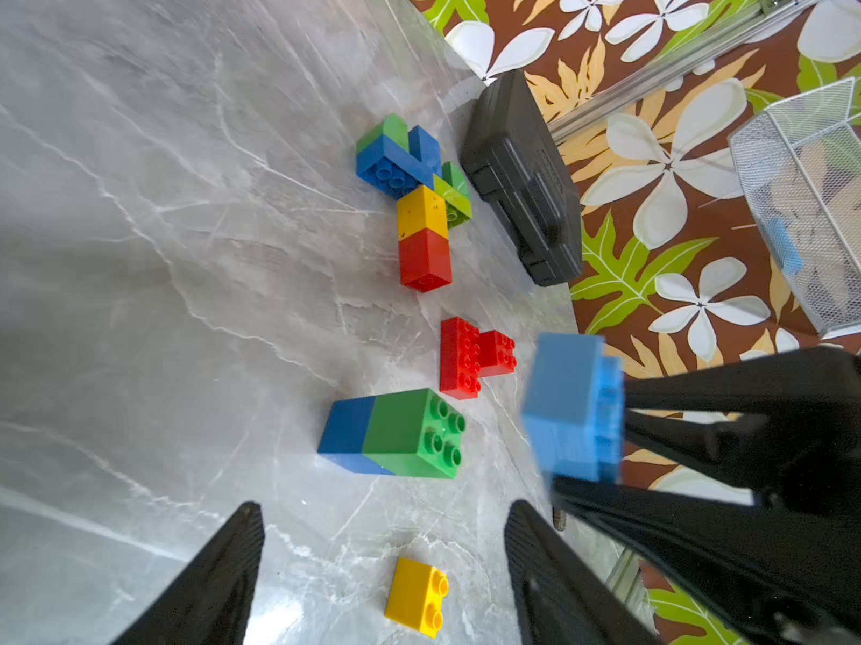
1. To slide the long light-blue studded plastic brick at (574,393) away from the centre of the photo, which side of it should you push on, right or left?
left
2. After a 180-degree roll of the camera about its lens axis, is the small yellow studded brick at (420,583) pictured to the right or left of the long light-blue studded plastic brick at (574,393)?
right
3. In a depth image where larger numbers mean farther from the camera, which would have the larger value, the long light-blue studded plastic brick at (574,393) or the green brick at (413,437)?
the green brick
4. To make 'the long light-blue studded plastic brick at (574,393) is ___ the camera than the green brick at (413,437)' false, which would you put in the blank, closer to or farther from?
farther from
